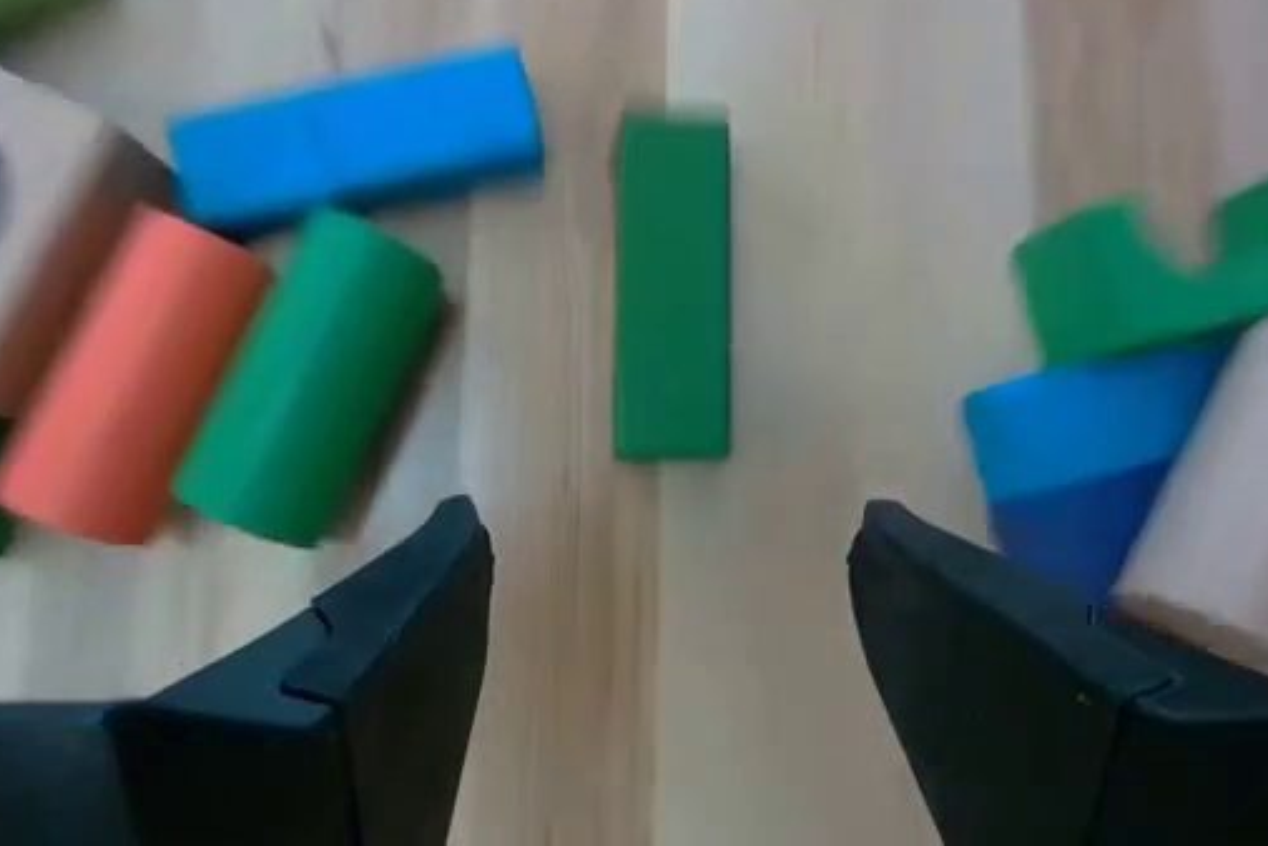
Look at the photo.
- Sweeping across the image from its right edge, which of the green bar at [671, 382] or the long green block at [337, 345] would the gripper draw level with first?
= the green bar
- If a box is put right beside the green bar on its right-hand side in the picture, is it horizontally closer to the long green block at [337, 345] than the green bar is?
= no
